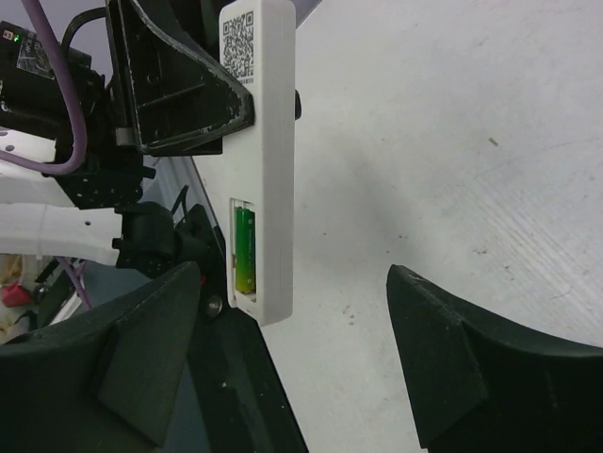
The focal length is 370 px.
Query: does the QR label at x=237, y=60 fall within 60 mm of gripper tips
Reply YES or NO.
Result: NO
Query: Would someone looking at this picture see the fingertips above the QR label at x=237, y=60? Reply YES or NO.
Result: NO
